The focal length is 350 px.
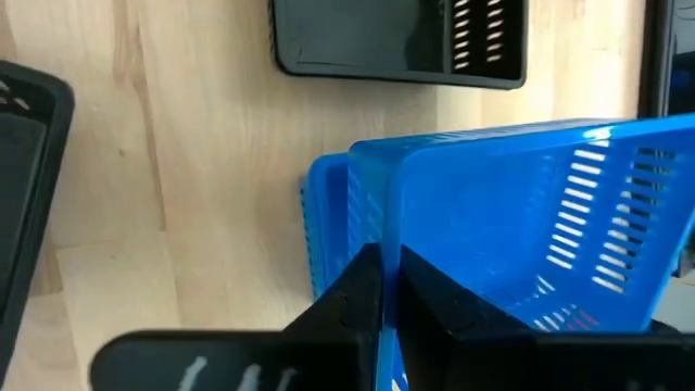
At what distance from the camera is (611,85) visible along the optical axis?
36.7 cm

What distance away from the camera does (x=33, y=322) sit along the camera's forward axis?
6.29 inches

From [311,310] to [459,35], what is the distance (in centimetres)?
23.3

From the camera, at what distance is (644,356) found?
1.41 inches

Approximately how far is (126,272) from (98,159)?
0.057 meters

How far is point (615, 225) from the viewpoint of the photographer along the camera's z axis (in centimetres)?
17.5

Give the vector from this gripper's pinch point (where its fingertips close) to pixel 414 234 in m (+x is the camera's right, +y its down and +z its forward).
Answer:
(0.018, -0.002, 0.052)

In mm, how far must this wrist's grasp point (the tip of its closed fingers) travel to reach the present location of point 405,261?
18

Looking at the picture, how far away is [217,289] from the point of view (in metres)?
0.198

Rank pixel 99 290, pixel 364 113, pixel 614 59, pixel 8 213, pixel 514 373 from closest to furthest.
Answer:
pixel 514 373 → pixel 8 213 → pixel 99 290 → pixel 364 113 → pixel 614 59

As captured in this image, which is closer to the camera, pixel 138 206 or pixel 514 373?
pixel 514 373

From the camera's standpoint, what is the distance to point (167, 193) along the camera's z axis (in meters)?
0.180

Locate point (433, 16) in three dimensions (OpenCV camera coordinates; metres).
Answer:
(0.057, -0.126, 0.245)

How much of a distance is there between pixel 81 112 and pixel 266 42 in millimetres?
96

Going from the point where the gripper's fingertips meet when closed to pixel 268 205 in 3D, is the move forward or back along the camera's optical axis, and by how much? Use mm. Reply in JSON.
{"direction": "forward", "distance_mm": 98}

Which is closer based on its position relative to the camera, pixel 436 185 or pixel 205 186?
pixel 436 185

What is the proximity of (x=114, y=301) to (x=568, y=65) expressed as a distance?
0.397m

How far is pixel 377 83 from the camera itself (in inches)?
9.13

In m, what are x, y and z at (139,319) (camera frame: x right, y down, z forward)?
(-0.109, 0.063, 0.181)

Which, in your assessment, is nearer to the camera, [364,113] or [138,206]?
[138,206]

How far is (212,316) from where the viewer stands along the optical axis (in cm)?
19.8

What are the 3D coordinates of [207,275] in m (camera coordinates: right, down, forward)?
(-0.079, 0.043, 0.195)

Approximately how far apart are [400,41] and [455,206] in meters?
0.128

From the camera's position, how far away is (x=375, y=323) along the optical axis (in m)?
0.063

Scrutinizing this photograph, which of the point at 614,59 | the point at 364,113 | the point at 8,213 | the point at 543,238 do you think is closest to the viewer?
the point at 8,213

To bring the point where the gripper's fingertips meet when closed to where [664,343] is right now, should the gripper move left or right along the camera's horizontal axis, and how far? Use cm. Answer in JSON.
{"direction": "right", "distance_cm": 2.1}

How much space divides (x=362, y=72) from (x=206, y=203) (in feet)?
0.349
